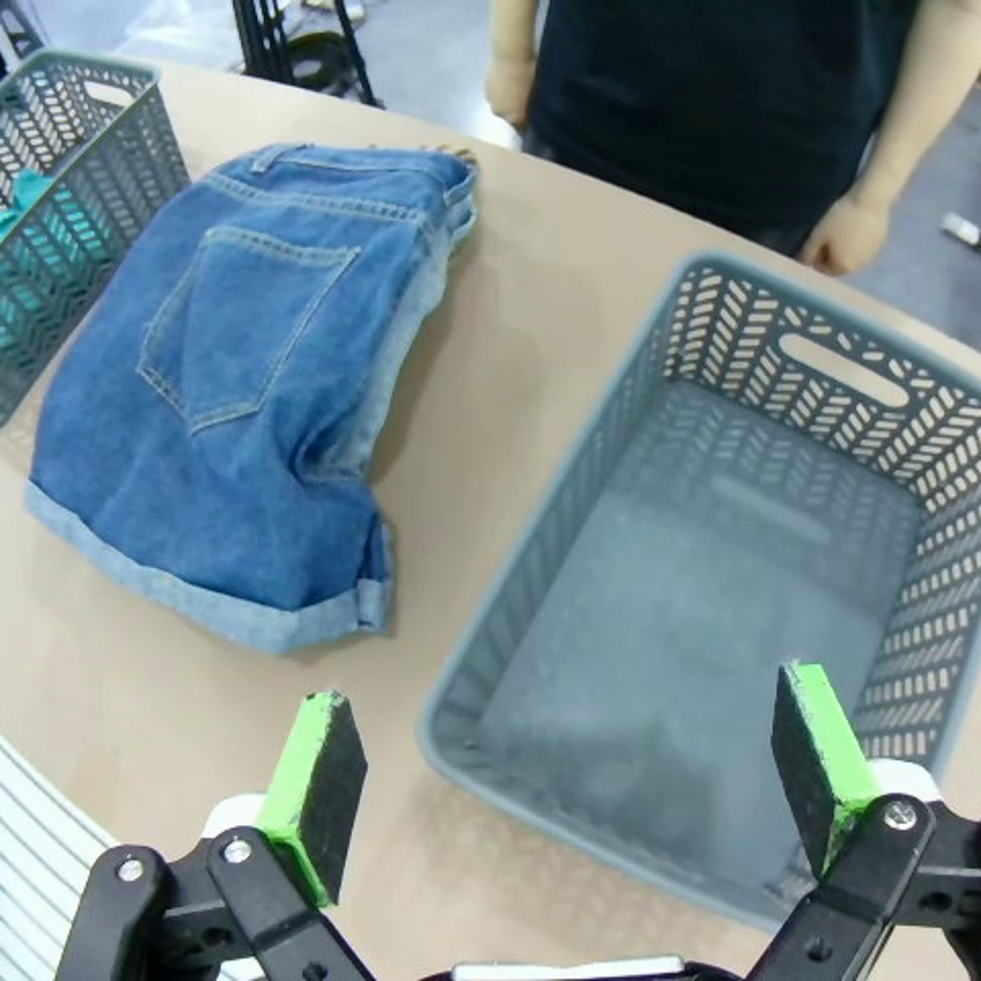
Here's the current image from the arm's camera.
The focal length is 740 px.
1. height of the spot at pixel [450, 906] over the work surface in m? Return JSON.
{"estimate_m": 0.000}
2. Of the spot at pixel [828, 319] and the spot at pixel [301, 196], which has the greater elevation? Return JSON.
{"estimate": "spot at pixel [828, 319]"}
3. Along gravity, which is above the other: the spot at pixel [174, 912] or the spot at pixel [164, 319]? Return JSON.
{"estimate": "spot at pixel [174, 912]"}
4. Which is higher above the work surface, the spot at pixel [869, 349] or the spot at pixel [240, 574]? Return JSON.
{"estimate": "spot at pixel [869, 349]"}
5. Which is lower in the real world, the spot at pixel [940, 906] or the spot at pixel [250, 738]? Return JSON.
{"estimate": "spot at pixel [250, 738]"}
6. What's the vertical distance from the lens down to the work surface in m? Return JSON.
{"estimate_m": 0.436}
